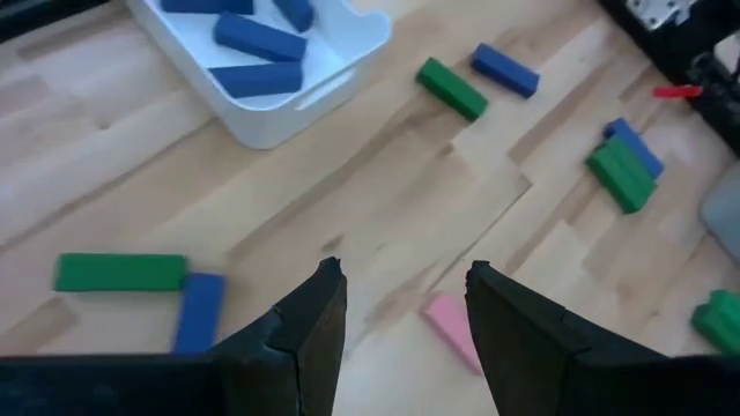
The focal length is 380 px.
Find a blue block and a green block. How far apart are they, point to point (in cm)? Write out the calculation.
Blue block: at (491, 62), depth ≈ 38.7 cm
Green block: at (437, 79), depth ≈ 36.2 cm
Offset in the image plane ≈ 6.6 cm
Depth offset = 38.7 - 36.2 = 2.5 cm
Distance = √(offset in the image plane² + depth offset²) = √(6.6² + 2.5²) = 7.1 cm
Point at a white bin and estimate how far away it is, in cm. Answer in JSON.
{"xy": [348, 36], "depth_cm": 32.0}
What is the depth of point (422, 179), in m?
0.34
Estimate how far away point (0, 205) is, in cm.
25.2
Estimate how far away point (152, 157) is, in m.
0.29
